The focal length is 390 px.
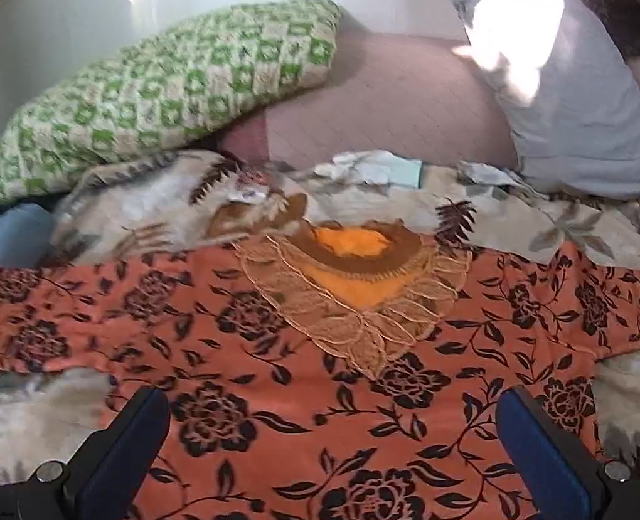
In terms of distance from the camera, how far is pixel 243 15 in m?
0.573

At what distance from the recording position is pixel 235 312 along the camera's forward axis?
39.4cm

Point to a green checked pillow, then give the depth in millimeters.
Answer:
[169, 92], 515 millimeters

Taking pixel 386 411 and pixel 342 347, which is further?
pixel 342 347

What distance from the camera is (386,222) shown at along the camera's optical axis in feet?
1.641

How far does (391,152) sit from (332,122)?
11.3 centimetres

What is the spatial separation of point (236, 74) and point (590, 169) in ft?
1.848

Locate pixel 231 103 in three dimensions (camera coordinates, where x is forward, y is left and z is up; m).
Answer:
(0.546, 0.135, 0.241)

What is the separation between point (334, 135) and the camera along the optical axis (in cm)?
62.7

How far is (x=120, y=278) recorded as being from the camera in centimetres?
42.3

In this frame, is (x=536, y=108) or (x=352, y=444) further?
(x=536, y=108)

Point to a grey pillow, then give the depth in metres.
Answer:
(551, 79), 0.492 metres

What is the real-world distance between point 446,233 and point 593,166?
0.287 m

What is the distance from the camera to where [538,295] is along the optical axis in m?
0.405

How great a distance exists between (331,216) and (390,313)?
7.13 inches

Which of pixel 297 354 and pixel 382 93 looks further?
pixel 382 93

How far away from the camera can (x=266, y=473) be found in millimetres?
256

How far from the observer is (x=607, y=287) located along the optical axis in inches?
16.14

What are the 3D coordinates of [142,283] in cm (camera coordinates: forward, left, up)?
(41.9, 20.9, -2.6)
